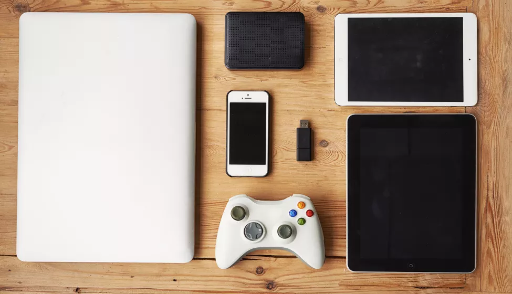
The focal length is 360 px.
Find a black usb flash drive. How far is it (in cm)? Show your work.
Location: (303, 142)
Endpoints: (303, 160), (304, 119)
Span in pixels = sqrt((304 - 303)^2 + (160 - 119)^2) = 41 px
Physical span: about 6.1 cm
Distance from the camera = focal length * physical span / span in pixels = 360 * 6.1 / 41 = 53.6 cm
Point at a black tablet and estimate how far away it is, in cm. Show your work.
Location: (411, 192)
Endpoints: (411, 115), (411, 271)
Span in pixels = 271 - 115 = 156 px
Physical span: about 22.8 cm
Distance from the camera = focal length * physical span / span in pixels = 360 * 22.8 / 156 = 52.6 cm
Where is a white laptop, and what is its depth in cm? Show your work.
Location: (106, 136)
Endpoints: (104, 260), (108, 14)
Span in pixels = sqrt((108 - 104)^2 + (260 - 14)^2) = 246 px
Physical span: about 35.8 cm
Distance from the camera = focal length * physical span / span in pixels = 360 * 35.8 / 246 = 52.4 cm
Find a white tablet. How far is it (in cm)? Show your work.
Location: (406, 59)
Endpoints: (334, 59), (476, 59)
Span in pixels = 476 - 334 = 142 px
Physical span: about 21.0 cm
Distance from the camera = focal length * physical span / span in pixels = 360 * 21.0 / 142 = 53.2 cm
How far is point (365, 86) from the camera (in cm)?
52.9
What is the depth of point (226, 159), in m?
0.535
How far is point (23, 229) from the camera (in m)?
0.520
